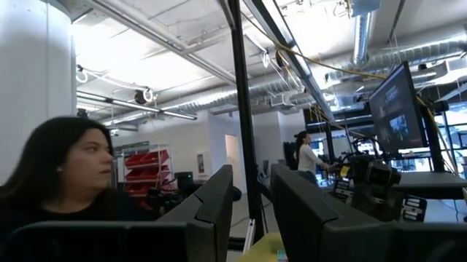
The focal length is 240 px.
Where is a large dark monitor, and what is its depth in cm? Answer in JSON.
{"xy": [395, 106], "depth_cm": 113.9}
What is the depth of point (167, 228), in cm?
3.5
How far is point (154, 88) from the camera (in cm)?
474.1
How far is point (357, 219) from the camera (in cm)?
6.0
